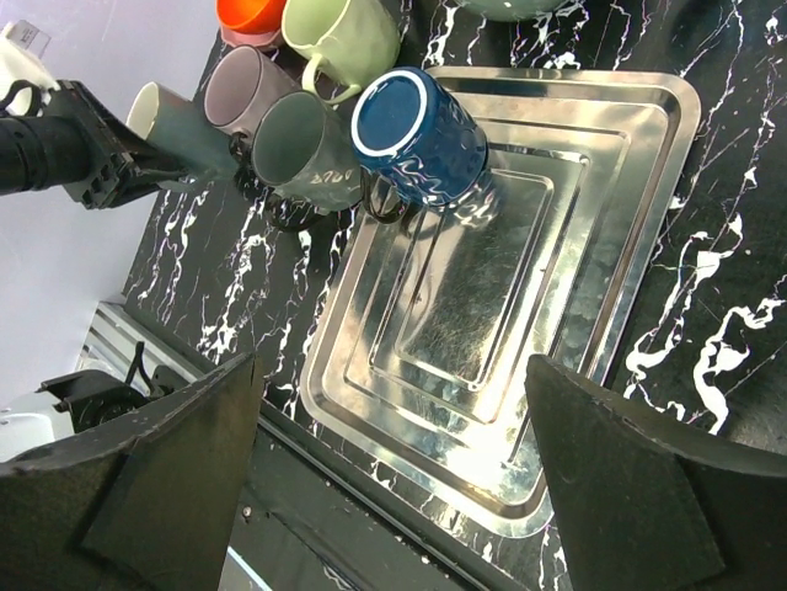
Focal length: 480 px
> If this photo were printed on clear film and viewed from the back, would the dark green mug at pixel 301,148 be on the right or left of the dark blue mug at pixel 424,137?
Right
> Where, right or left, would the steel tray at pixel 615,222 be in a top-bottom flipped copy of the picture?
Right
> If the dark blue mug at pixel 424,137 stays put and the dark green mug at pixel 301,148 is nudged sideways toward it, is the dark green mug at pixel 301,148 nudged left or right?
Right
